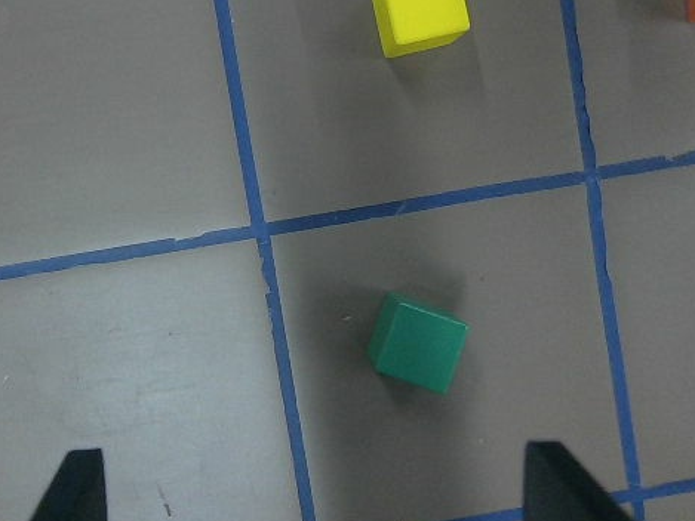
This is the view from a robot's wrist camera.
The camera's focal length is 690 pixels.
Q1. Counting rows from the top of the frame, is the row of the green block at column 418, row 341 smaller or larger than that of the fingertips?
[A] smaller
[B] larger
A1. A

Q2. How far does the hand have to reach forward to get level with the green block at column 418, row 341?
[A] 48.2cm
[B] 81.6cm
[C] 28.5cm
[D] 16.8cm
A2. C

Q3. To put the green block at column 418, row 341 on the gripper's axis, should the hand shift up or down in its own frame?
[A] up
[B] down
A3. B

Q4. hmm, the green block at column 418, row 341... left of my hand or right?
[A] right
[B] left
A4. A

